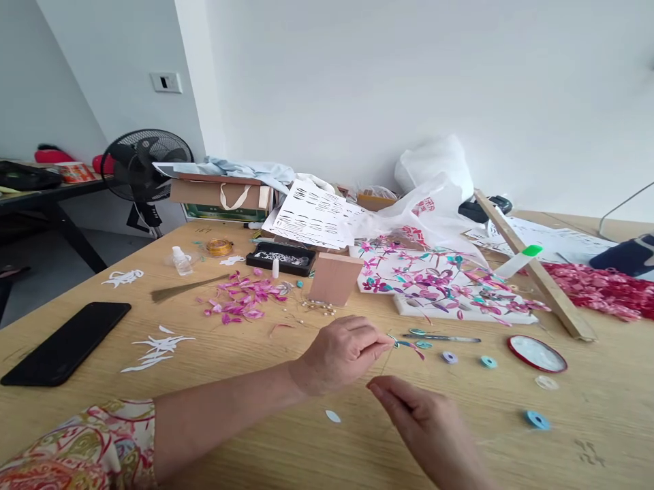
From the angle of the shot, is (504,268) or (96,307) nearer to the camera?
(96,307)

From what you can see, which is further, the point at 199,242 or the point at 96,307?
the point at 199,242

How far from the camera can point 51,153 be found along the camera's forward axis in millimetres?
1003

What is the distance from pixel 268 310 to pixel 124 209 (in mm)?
1421

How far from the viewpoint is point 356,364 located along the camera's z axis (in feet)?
0.726

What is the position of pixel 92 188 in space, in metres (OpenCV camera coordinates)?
(-1.019, -0.330, 0.776)

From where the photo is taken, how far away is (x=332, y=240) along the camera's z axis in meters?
0.597

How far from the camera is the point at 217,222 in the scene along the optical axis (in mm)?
711

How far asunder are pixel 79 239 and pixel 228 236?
3.237ft

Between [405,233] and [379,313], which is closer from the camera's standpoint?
[379,313]

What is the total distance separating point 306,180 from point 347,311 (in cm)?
58.3

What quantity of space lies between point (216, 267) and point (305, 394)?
389 millimetres

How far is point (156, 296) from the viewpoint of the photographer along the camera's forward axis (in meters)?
0.387

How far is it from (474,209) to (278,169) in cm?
87.6

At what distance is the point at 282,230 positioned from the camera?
563 millimetres

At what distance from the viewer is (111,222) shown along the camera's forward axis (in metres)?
1.184

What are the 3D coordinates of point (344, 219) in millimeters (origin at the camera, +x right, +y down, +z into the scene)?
(54, -110, 722)

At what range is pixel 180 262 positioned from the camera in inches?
16.52

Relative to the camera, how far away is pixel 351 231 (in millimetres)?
666

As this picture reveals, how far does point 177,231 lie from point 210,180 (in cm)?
24.3

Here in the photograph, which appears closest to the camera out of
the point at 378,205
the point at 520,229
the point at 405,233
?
the point at 405,233

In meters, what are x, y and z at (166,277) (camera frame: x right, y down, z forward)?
(-0.365, 0.098, 0.436)

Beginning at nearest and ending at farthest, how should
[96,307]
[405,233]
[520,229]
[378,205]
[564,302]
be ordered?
[96,307]
[564,302]
[405,233]
[378,205]
[520,229]
